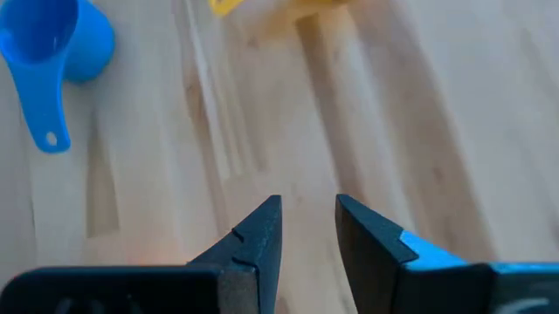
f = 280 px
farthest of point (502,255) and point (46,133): point (46,133)
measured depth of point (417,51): 21.2 centimeters
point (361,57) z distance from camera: 21.8 centimeters
